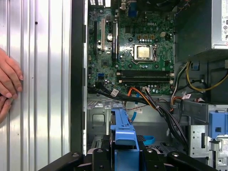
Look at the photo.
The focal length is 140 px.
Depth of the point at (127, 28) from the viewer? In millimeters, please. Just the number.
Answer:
403
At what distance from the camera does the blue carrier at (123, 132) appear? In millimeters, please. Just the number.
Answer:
131
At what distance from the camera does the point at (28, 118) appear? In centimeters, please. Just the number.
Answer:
41.3
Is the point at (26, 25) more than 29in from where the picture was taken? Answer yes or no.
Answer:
no
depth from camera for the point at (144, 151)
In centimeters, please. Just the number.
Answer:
11.5
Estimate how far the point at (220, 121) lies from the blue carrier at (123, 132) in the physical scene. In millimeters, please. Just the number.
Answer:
222
